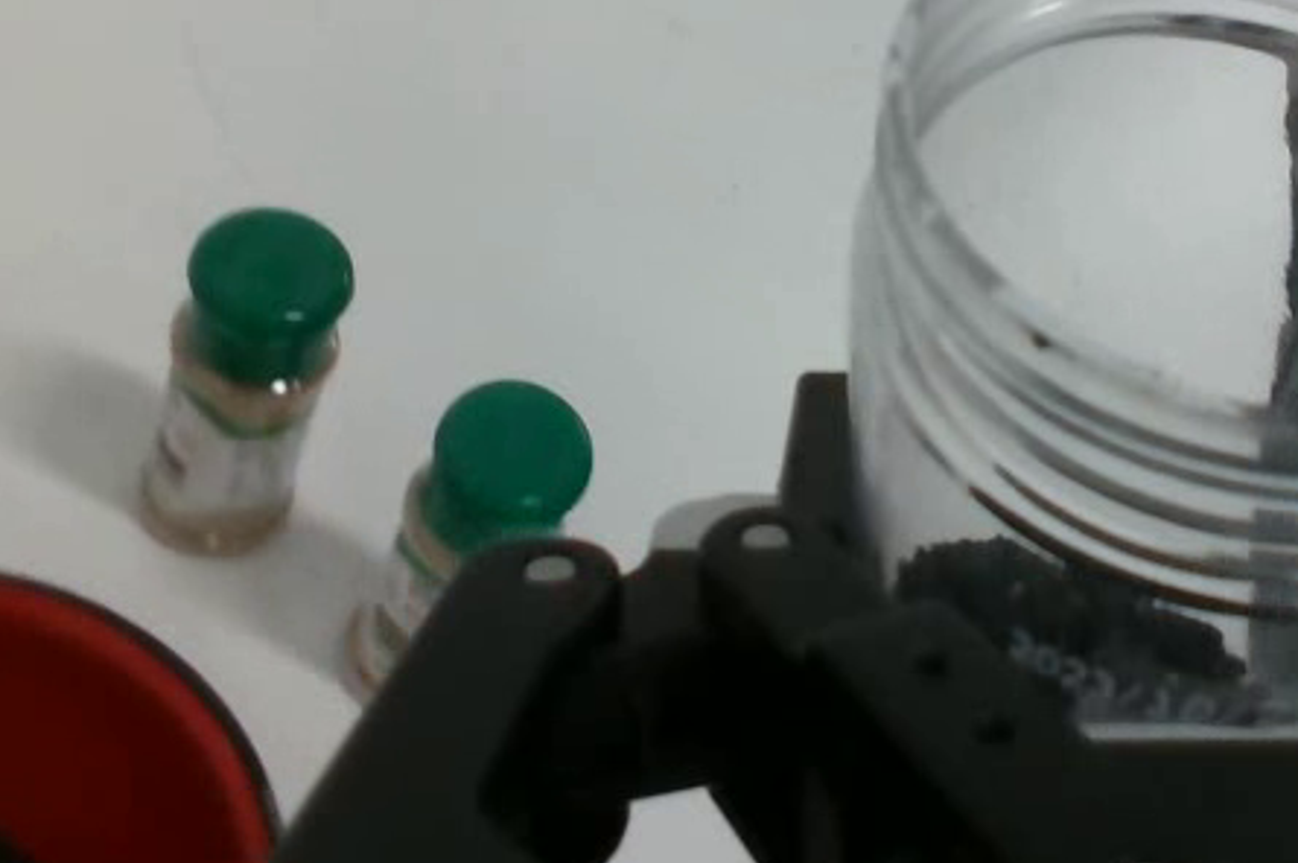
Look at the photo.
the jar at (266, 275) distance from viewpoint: 40 cm.
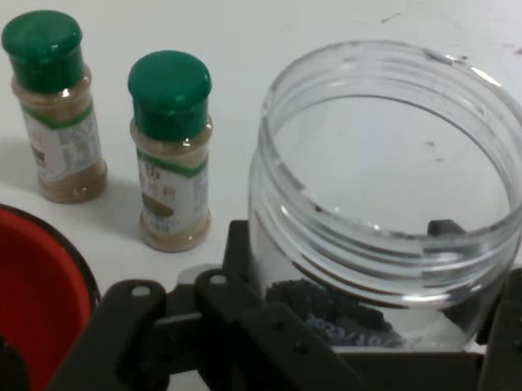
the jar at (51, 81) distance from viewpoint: 30 cm.
